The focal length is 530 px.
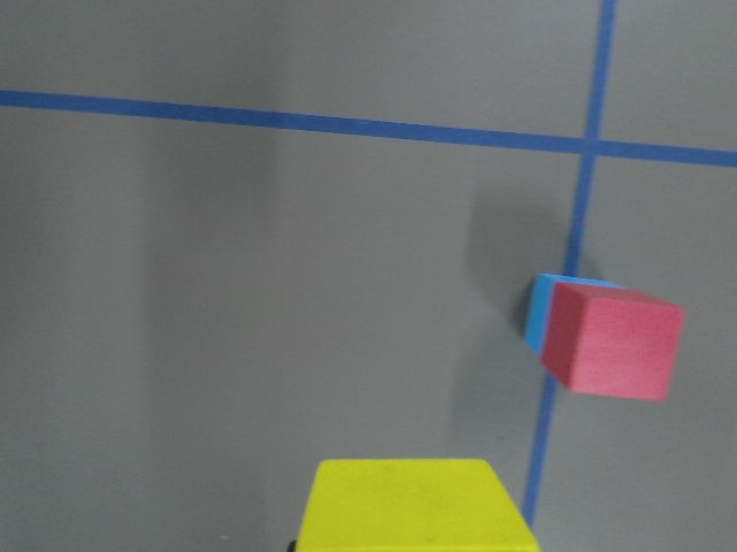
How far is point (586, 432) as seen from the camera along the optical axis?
377 mm

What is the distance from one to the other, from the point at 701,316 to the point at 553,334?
0.131 m

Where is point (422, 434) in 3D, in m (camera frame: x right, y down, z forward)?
(0.038, 0.111, 0.379)

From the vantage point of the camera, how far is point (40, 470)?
38.7 centimetres

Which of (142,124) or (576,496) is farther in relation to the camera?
(576,496)

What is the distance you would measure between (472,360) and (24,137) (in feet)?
1.091

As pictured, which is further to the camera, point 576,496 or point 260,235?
point 576,496

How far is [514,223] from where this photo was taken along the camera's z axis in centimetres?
35.4

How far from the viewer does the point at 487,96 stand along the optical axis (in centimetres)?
34.1

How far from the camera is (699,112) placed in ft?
1.120

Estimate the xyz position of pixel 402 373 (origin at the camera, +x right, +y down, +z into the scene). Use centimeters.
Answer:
(2.4, 6.6, 37.1)

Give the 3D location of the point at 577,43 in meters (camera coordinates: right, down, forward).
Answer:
(0.131, -0.148, 0.335)

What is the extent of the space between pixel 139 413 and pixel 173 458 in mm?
40

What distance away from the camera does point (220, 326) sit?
1.204 feet

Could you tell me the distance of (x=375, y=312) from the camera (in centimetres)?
36.4

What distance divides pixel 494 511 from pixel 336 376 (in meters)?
0.249

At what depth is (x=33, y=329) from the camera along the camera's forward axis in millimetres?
369

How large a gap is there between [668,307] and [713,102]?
163mm

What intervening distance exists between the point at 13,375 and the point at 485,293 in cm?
33.5

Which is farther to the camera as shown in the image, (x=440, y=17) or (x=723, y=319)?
(x=723, y=319)

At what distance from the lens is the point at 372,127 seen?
34.4cm
